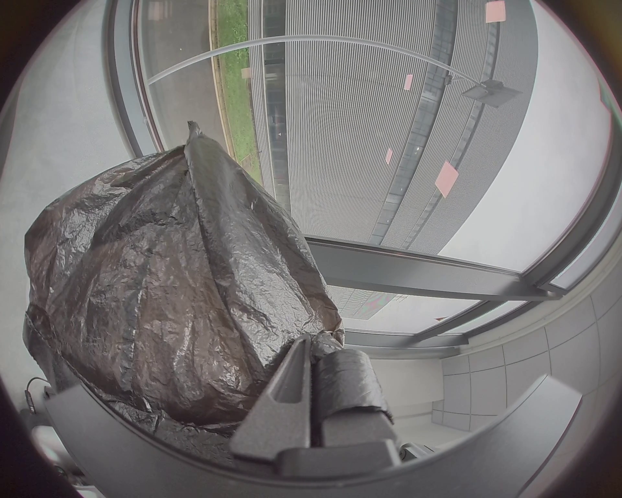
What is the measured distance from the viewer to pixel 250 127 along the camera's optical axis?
380mm

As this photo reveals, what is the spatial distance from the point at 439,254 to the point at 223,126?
37.67 inches

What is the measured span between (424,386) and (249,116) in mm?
3396

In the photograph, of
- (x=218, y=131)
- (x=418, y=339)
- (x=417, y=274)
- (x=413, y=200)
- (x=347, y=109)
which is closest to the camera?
(x=347, y=109)

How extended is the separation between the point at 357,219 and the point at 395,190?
6.59 inches

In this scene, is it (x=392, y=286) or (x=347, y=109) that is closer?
(x=347, y=109)

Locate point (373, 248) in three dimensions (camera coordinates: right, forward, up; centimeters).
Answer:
(25.9, 67.2, 0.6)

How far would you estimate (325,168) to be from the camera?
45.4 cm

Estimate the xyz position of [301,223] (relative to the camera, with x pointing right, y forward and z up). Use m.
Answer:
(-0.037, 0.645, 0.103)

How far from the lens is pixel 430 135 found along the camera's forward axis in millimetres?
354

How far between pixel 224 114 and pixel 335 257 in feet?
1.955

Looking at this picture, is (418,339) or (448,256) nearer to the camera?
(448,256)

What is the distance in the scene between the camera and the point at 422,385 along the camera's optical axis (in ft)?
5.941

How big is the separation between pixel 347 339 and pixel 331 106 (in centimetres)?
198.9

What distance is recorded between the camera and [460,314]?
107.5cm

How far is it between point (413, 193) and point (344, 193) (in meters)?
0.235

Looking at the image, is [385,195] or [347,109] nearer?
[347,109]

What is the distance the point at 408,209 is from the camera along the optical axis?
1.754ft

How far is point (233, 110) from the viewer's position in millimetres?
340

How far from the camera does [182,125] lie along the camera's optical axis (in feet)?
1.202

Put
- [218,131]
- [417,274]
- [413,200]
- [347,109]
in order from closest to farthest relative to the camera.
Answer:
[347,109], [218,131], [413,200], [417,274]

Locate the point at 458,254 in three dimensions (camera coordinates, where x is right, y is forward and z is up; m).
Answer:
(0.746, 0.677, -0.024)

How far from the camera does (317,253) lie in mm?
653
